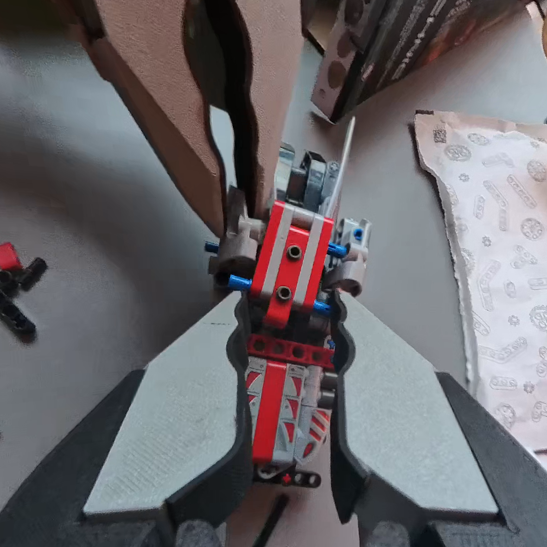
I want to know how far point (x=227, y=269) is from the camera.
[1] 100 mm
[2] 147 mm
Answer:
2
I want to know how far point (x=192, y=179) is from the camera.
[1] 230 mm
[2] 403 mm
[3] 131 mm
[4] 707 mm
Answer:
3
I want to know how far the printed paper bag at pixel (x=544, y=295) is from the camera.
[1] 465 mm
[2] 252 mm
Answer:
2
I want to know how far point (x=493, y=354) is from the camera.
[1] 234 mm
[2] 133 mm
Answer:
1
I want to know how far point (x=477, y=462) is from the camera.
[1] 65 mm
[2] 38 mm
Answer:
1
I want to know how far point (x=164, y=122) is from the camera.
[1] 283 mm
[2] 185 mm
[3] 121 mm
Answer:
3
